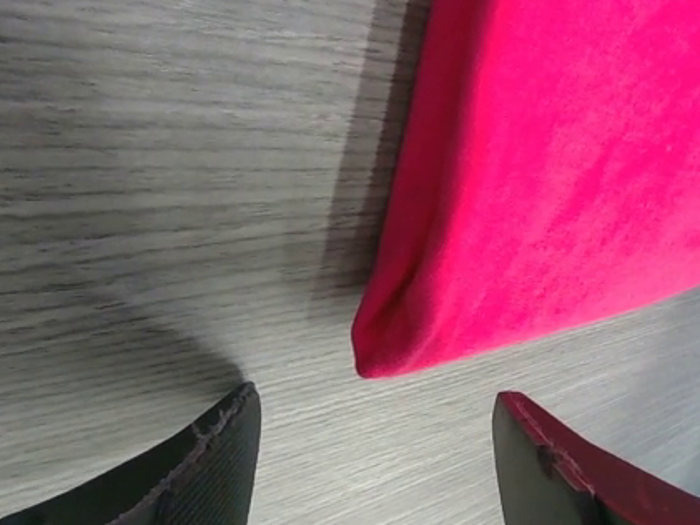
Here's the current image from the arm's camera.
Which is closer: the spot at pixel (497, 250), the spot at pixel (306, 446)?
spot at pixel (497, 250)
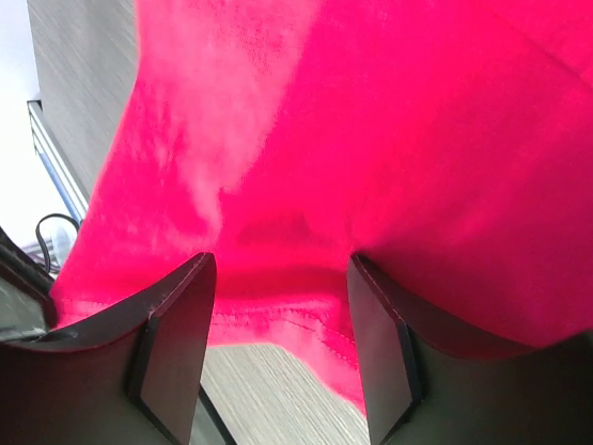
Which is closer: the spot at pixel (347, 79), the spot at pixel (263, 139)?
spot at pixel (347, 79)
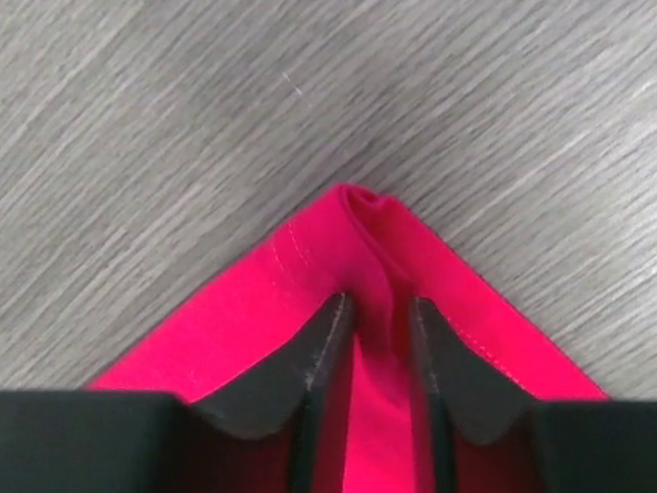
Which is closer: the spot at pixel (422, 365), the spot at pixel (459, 147)?
spot at pixel (422, 365)
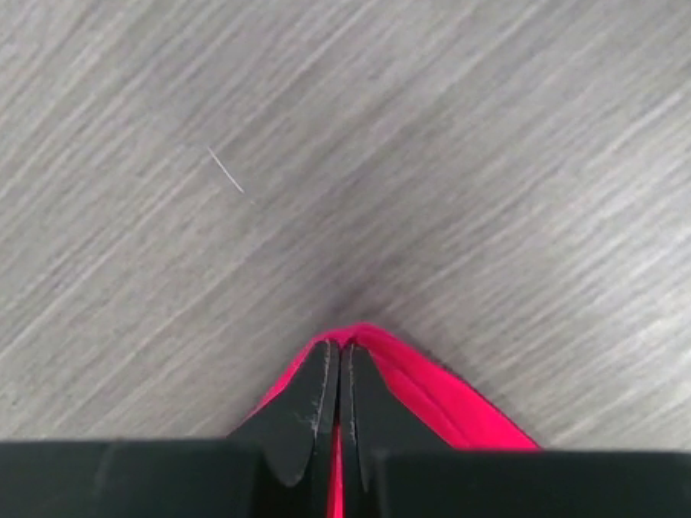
Which is closer: the spot at pixel (46, 130), the spot at pixel (589, 202)?
spot at pixel (589, 202)
